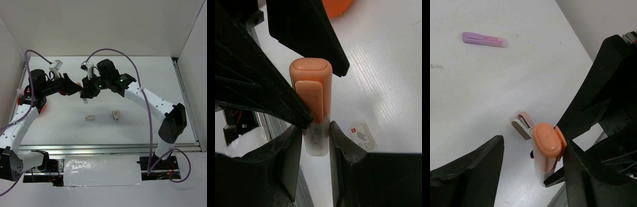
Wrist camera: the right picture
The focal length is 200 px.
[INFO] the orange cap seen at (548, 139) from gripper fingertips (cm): 3.0
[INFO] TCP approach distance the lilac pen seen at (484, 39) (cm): 36.6
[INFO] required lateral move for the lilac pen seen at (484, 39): left
